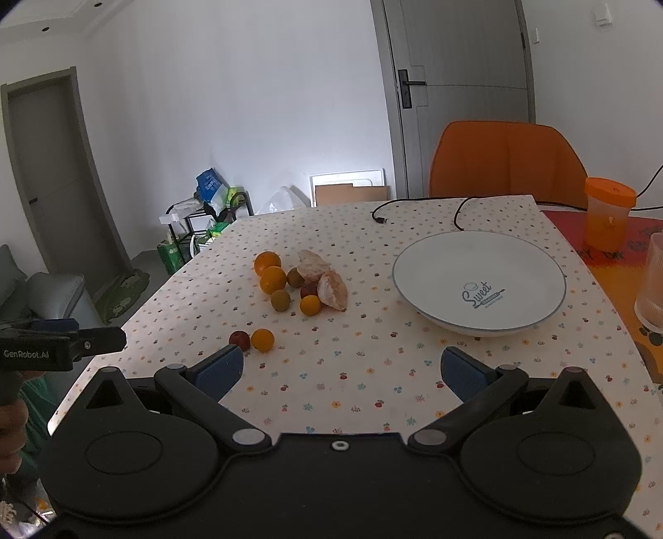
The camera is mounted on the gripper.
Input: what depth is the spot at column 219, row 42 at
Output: approx. 150.2 centimetres
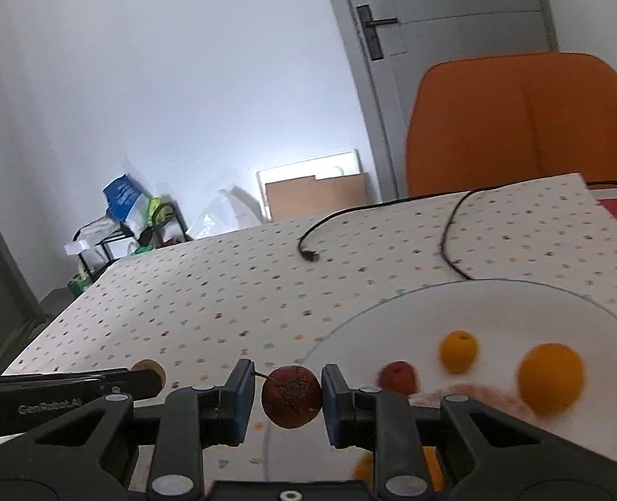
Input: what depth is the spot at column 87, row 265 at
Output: approx. 204.6 centimetres
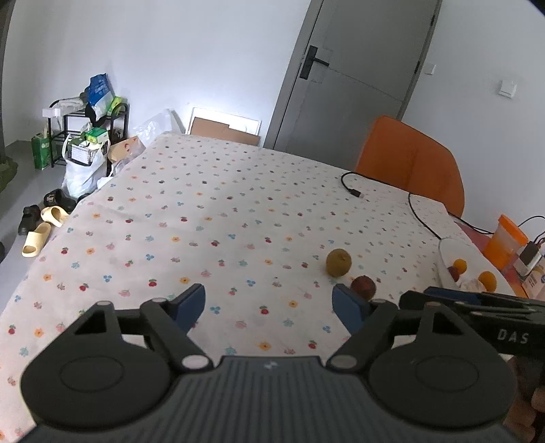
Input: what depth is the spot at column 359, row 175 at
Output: approx. 52.8 centimetres
